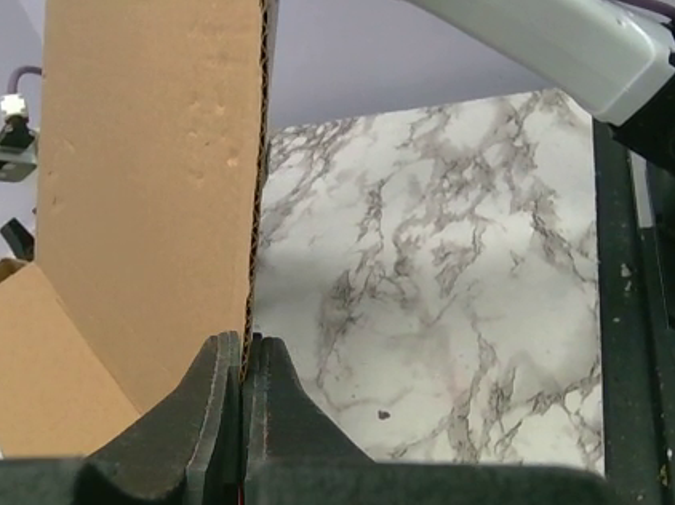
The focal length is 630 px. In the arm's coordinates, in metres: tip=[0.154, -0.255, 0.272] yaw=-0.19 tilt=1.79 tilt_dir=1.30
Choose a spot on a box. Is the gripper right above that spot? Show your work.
Box: at (77, 337)
Where the gripper would land: (249, 352)
Gap right in the picture ≈ -0.112 m
Gap up in the picture ≈ 0.108 m
Picture right, in the arm's axes = (cos(yaw), sin(yaw)) = (cos(-0.19), sin(-0.19)) = (0.982, -0.189)
Picture up, in the arm's axes = (-sin(yaw), cos(yaw)) = (0.189, 0.982)
Move = gap right × picture right + gap up × picture up = -0.112 × (0.982, -0.189) + 0.108 × (0.189, 0.982) = (-0.090, 0.127) m
Goal = tip + move = (0.154, -0.255) + (-0.090, 0.127) = (0.064, -0.128) m
Length of the move = √((-0.090)² + 0.127²) = 0.156 m
Lined up (within 0.02 m)? 0.156 ≥ 0.02, so no
